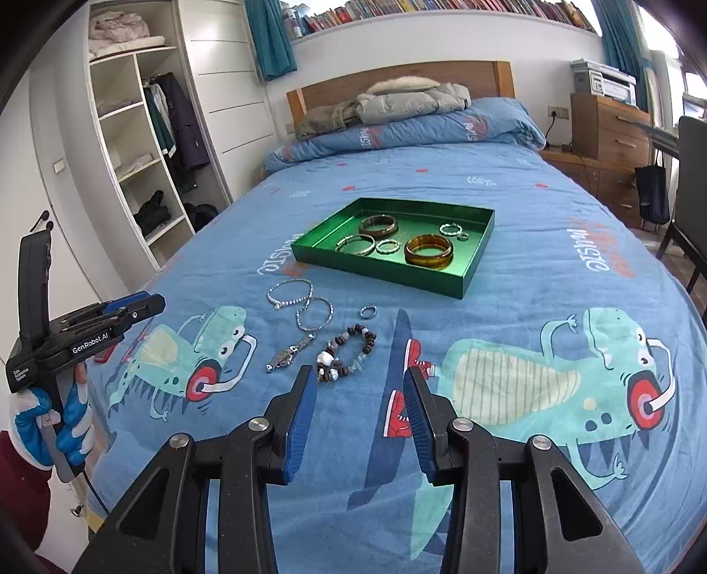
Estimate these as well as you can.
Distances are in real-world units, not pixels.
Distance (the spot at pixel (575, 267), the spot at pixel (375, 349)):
324 millimetres
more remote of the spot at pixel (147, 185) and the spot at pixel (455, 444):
the spot at pixel (147, 185)
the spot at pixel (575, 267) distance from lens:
312 millimetres
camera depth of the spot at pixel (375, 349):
295 millimetres
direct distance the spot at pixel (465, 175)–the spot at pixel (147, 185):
1637 millimetres
